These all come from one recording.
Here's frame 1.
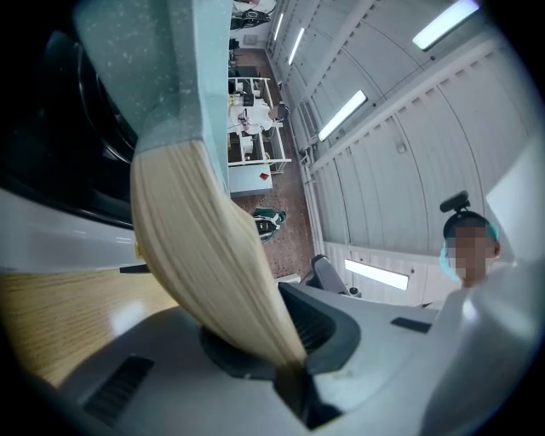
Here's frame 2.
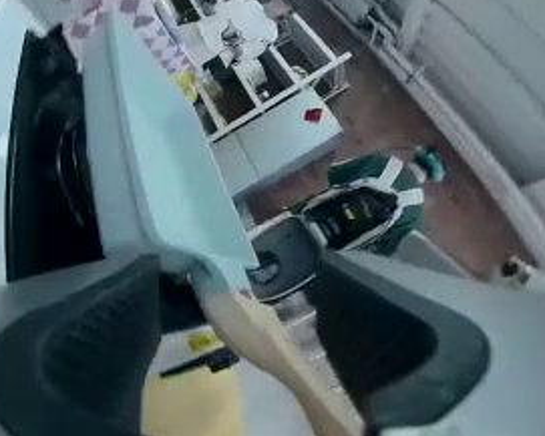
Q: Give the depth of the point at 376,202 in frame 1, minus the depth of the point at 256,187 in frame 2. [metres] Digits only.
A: -1.22
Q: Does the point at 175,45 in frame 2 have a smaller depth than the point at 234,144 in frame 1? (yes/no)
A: yes
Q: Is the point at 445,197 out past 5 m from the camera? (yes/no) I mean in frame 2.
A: no
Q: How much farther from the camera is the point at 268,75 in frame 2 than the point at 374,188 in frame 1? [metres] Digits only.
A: 1.28
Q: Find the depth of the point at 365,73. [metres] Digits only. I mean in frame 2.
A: 3.18
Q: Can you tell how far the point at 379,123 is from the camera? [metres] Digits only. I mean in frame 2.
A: 3.14
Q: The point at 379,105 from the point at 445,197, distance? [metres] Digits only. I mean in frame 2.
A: 1.20
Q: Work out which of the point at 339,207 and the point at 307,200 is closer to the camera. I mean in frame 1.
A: point at 339,207
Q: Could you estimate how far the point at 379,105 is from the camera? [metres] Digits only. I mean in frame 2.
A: 3.14
